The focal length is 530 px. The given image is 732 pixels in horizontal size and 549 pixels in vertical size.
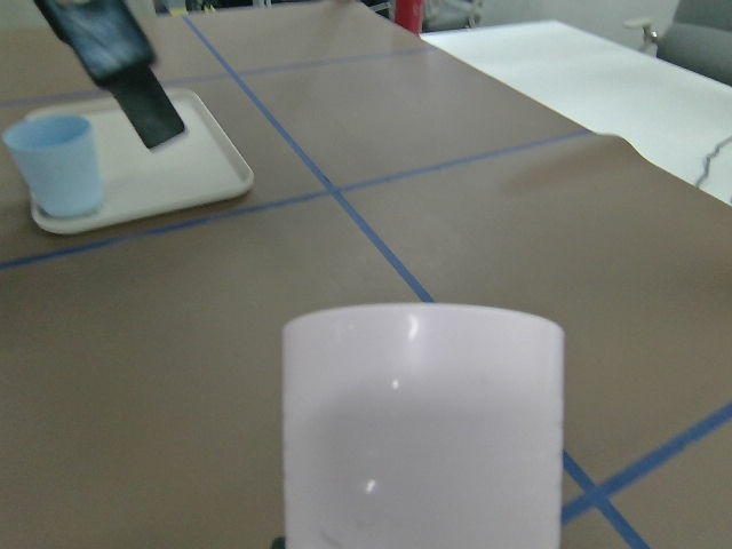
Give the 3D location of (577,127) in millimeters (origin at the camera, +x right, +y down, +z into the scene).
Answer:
(296, -205, 746)

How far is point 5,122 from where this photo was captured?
27.56 inches

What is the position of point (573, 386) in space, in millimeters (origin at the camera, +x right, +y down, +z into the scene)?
(154, 85, 394)

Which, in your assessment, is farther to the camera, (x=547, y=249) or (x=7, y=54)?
(x=7, y=54)

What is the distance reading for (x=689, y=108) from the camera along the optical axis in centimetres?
109.5

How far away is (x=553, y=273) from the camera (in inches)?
19.53

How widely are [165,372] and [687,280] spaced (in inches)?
18.33

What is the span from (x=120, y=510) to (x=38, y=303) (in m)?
0.22

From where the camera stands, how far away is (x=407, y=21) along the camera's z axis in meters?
1.21

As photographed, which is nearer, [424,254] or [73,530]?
[73,530]

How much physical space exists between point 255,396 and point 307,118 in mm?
474

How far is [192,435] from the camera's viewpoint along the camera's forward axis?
35.2 cm

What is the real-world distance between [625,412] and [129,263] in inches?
16.94

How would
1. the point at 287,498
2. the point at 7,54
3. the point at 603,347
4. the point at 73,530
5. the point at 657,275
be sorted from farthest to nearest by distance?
1. the point at 7,54
2. the point at 657,275
3. the point at 603,347
4. the point at 73,530
5. the point at 287,498

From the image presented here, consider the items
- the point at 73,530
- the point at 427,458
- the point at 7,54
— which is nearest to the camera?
the point at 427,458

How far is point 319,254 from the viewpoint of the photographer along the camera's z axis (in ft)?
1.66

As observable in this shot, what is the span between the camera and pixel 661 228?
1.834 feet

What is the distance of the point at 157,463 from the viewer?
0.34 meters

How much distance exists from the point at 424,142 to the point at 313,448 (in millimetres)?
635

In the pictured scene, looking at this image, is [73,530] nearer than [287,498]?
No

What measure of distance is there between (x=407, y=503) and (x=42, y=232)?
0.54m

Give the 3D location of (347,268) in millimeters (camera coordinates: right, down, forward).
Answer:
(-19, -4, 491)

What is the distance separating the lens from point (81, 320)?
16.87 inches
